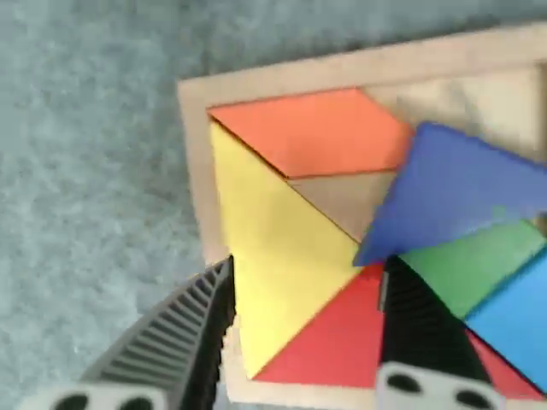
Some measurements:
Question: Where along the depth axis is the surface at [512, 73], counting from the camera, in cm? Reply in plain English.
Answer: The surface at [512, 73] sits 11.5 centimetres from the camera.

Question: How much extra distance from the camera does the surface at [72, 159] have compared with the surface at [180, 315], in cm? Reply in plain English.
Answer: The surface at [72, 159] is more remote from the camera than the surface at [180, 315] by 6.0 centimetres.

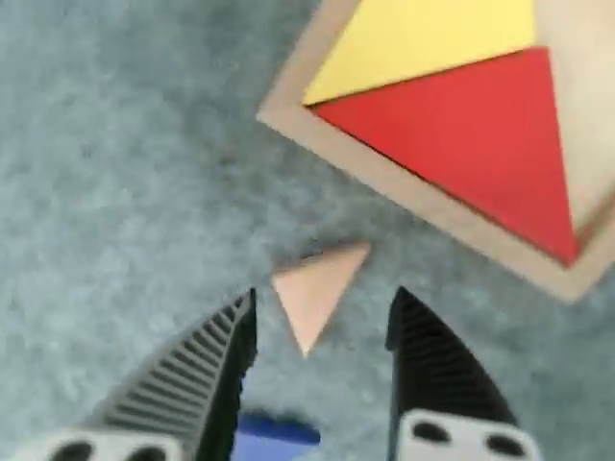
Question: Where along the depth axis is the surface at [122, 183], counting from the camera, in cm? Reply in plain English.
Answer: The surface at [122, 183] sits 14.4 centimetres from the camera.

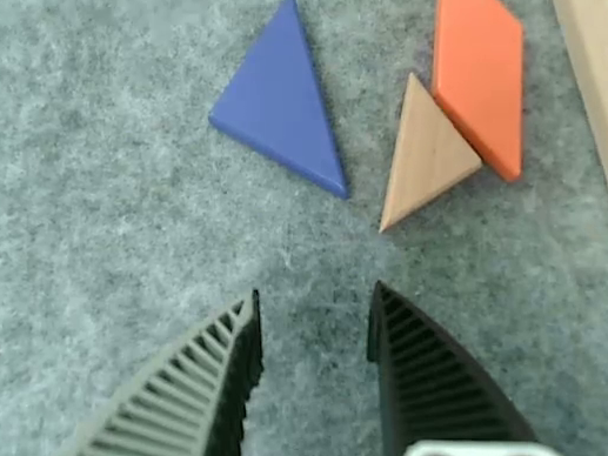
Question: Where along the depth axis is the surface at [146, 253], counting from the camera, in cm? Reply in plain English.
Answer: The surface at [146, 253] sits 15.5 centimetres from the camera.

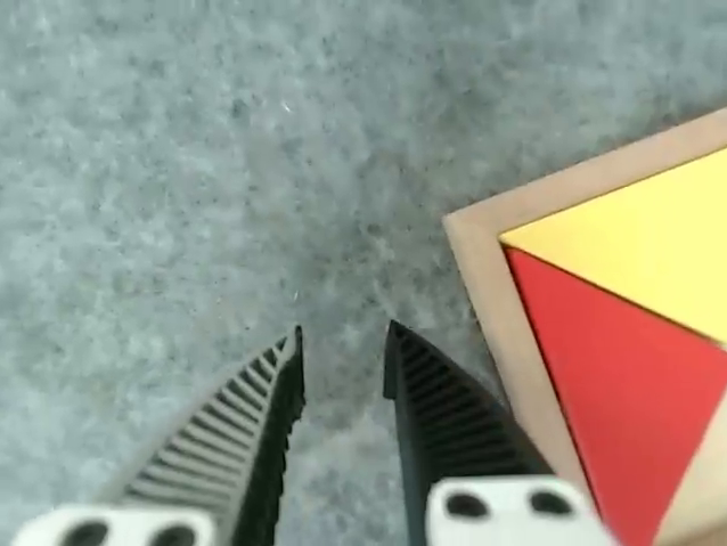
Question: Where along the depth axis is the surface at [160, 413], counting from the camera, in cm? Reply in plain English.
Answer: The surface at [160, 413] sits 13.1 centimetres from the camera.

